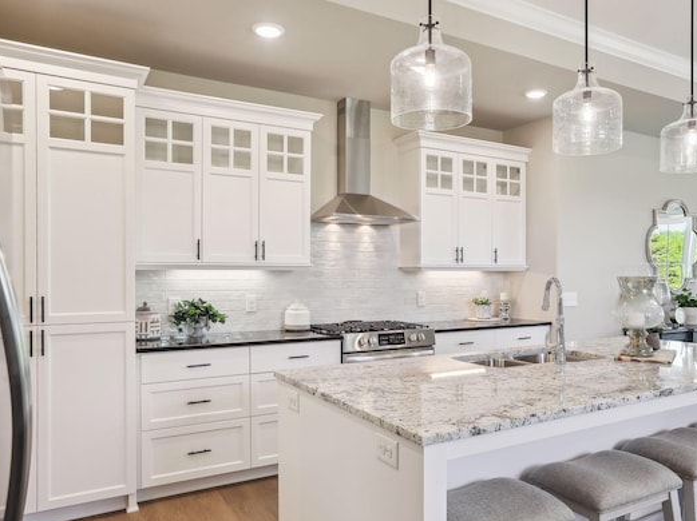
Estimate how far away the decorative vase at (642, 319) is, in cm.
261.3
